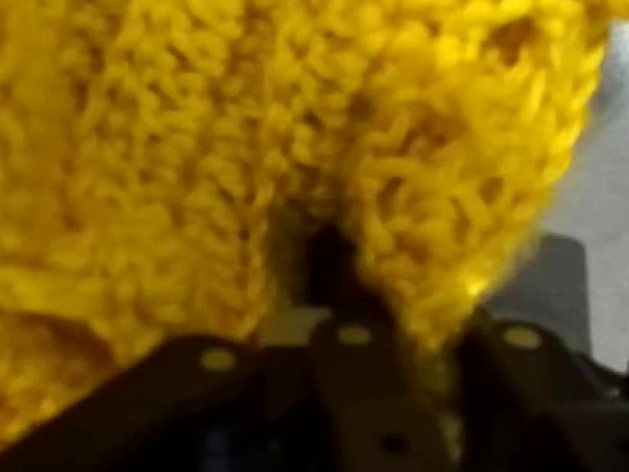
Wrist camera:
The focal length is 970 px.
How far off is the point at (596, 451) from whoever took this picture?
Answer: It's 10.1 cm away.
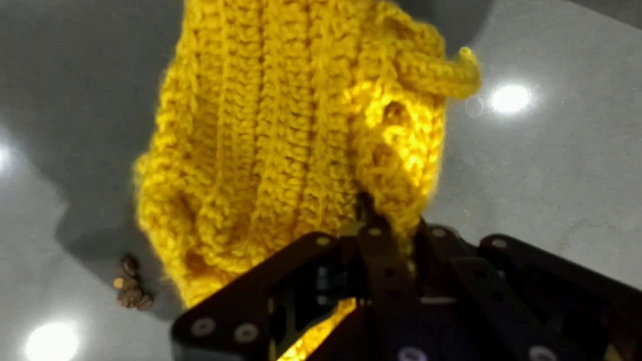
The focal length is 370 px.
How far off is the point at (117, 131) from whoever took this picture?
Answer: It's 18.6 cm away.
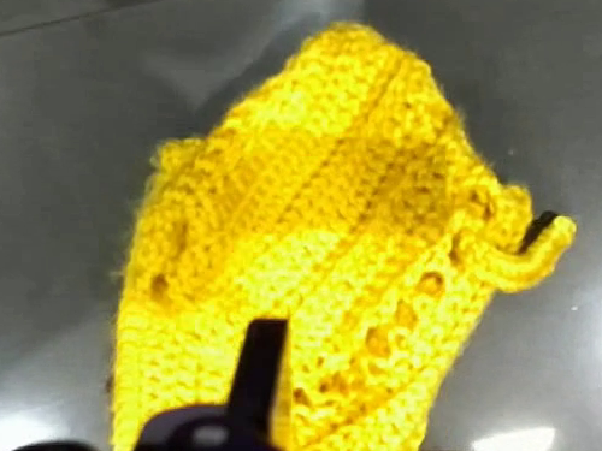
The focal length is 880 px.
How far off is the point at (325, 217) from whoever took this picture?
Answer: It's 35.5 cm away.
